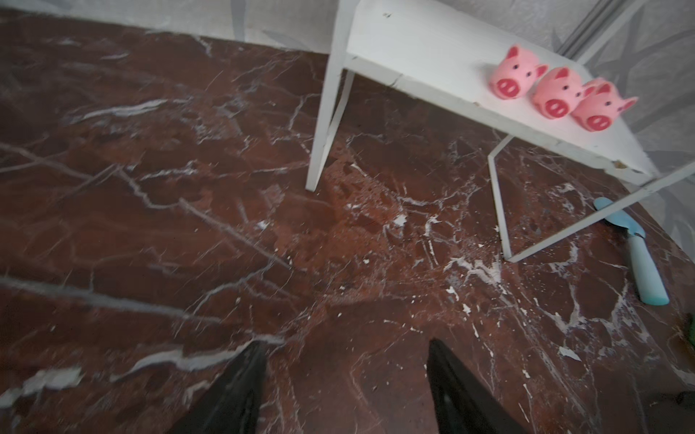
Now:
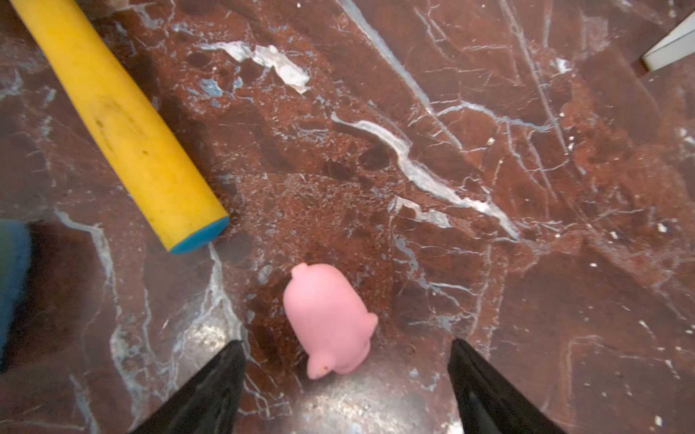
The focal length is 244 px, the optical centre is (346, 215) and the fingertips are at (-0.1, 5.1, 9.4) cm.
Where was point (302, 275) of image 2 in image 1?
out of view
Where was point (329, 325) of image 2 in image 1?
out of view
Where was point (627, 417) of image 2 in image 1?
[408, 383]
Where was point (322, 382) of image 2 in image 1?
out of view
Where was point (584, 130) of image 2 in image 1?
[294, 247]
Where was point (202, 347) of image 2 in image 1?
out of view
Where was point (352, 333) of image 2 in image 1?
out of view
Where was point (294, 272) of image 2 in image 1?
out of view
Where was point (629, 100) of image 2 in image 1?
[311, 212]
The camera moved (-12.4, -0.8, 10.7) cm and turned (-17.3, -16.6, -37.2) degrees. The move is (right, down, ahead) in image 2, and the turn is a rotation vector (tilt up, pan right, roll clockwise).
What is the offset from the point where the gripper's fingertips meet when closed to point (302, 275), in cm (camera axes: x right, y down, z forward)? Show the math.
Same point in image 1: out of view, so can't triangulate
Depth by eye ≈ 9.9 cm
Right of the camera = (x - centre x) × depth / focal length = (302 - 346) × 9.9 / 244 = -1.8 cm
Down from the camera = (y - centre y) × depth / focal length = (275 - 215) × 9.9 / 244 = 2.4 cm
Offset = (right, down, depth) - fingertips = (-1.8, 2.4, 9.9) - (-0.1, 5.1, 9.4) = (-1.7, -2.7, 0.5) cm
Is that point where the fingertips would close? no
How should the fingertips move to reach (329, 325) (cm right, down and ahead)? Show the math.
Same point in image 1: out of view, so can't triangulate
Depth by eye ≈ 9.5 cm
Right of the camera ≈ -0.7 cm
Down from the camera ≈ 4.0 cm
Offset = (right, down, depth) - fingertips = (-0.7, 4.0, 9.5) - (-0.1, 5.1, 9.4) = (-0.6, -1.1, 0.1) cm
Is that point where the fingertips would close? maybe
